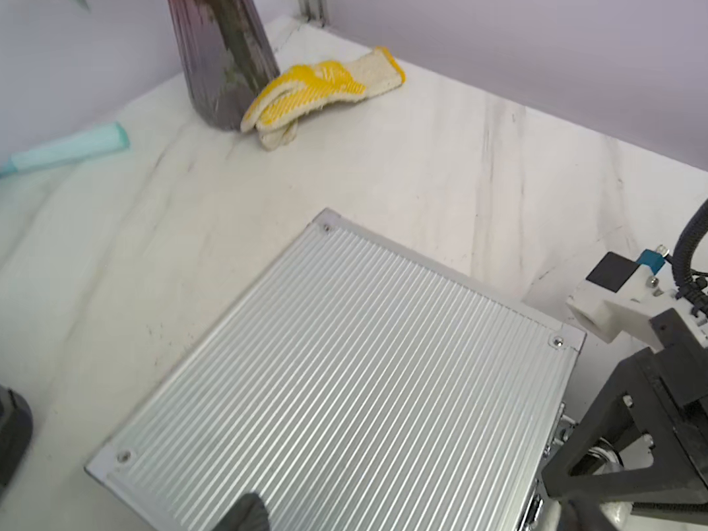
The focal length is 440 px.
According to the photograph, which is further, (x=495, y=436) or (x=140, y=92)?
(x=140, y=92)

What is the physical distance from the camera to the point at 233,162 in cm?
50.0

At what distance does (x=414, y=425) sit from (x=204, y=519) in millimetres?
112

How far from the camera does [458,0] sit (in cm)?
57.2

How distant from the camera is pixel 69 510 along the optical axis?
30.5 centimetres

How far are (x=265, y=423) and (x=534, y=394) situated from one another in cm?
15.5

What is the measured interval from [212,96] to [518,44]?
37.6 centimetres

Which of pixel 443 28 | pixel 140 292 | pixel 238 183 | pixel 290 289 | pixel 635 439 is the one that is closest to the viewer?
pixel 635 439

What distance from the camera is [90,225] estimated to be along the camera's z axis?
46.1 cm

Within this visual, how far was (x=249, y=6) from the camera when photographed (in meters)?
0.467

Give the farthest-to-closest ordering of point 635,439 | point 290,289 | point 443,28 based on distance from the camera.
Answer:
point 443,28 > point 290,289 > point 635,439

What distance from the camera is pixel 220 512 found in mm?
234

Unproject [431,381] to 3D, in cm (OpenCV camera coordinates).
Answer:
(4.7, 6.5, 26.2)

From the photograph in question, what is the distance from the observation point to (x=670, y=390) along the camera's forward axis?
0.184 metres

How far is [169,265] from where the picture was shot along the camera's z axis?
42.1 cm

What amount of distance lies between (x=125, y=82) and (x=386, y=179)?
0.339 meters

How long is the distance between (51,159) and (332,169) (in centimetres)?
29.5

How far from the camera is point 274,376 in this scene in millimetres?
276

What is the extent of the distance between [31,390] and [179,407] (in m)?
0.160

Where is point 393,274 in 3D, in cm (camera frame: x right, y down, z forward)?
(2.9, 0.6, 30.8)

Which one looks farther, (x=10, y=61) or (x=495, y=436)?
(x=10, y=61)

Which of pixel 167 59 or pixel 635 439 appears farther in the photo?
pixel 167 59

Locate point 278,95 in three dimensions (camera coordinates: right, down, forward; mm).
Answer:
(-75, -167, 484)
